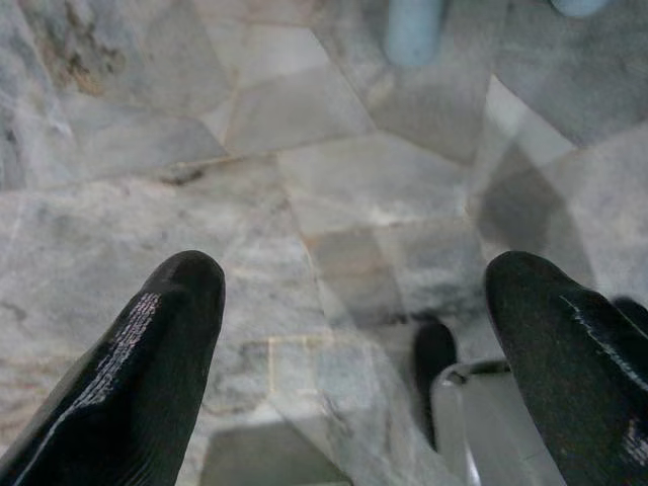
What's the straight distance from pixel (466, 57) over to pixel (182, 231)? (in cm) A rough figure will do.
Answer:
They're about 55 centimetres apart.
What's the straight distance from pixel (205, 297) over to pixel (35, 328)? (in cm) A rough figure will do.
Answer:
They're about 85 centimetres apart.
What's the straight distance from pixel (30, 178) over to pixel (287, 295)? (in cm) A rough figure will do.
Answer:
They're about 53 centimetres apart.
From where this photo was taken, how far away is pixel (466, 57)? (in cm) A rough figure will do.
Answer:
Looks like 66 centimetres.
